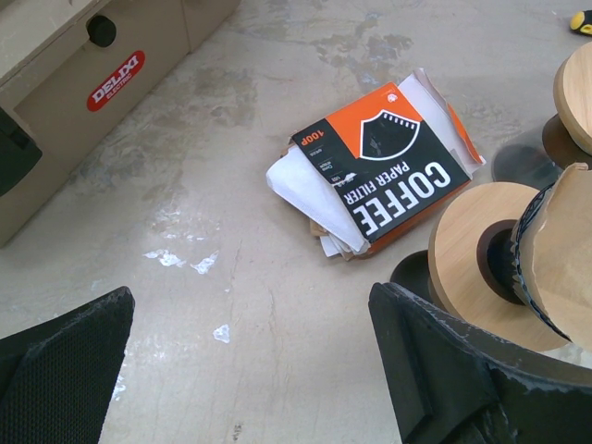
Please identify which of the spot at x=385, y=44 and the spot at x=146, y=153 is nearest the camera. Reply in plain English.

The spot at x=146, y=153, it seems.

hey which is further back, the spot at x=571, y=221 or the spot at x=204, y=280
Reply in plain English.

The more distant is the spot at x=204, y=280.

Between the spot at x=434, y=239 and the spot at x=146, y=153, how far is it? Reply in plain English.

Roughly 30.8 cm in a straight line.

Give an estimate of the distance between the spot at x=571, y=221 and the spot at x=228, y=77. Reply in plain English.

approx 38.4 cm

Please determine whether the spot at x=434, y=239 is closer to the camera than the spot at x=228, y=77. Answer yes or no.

yes

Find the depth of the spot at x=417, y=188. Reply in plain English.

Around 39.1 cm.

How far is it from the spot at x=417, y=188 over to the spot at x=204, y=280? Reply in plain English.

Around 22.7 cm.

